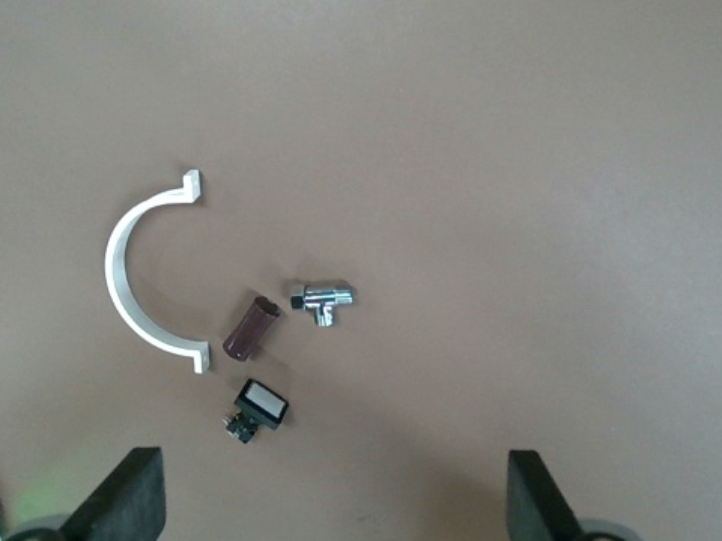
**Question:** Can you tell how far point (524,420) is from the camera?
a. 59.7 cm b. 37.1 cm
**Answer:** a

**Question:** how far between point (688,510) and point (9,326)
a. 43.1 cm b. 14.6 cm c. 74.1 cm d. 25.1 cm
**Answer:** c

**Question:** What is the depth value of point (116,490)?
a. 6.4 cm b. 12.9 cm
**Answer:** b

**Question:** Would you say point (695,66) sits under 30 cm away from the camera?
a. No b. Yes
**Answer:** a

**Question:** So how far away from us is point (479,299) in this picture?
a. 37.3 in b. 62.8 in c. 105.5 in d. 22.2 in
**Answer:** d

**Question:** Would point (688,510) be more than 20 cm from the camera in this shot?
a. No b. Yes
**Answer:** b

